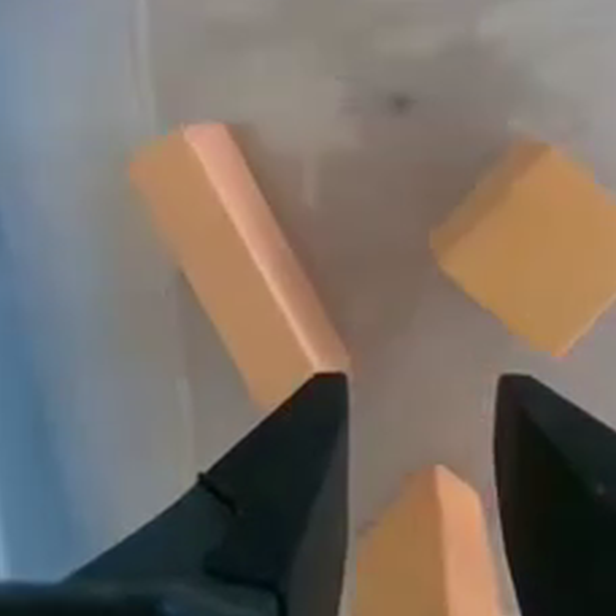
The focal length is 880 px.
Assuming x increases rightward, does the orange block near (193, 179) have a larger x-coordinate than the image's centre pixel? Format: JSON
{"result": "no"}
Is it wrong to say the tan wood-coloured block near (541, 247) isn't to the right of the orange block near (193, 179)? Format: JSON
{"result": "yes"}
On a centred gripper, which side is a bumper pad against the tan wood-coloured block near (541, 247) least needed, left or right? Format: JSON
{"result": "left"}
